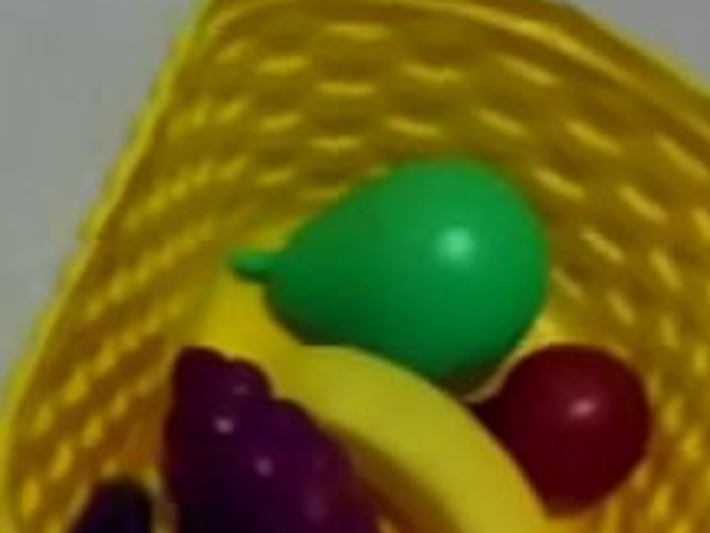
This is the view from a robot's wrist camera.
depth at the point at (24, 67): 41 cm.
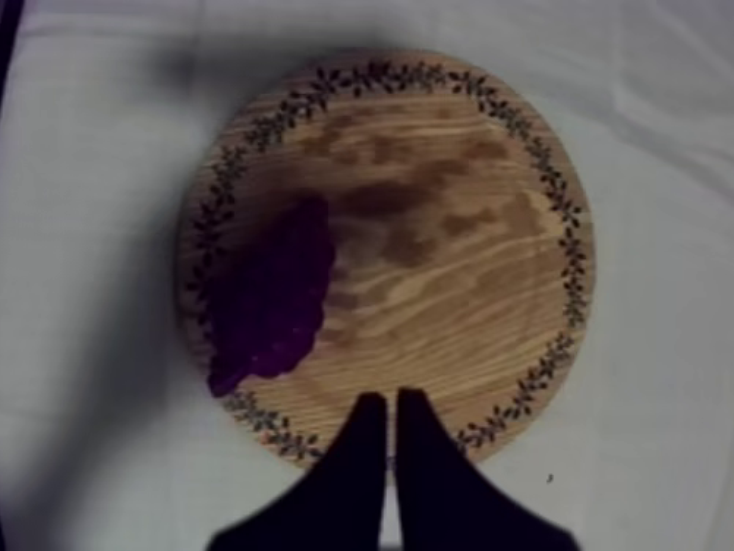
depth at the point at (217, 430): 36 cm.
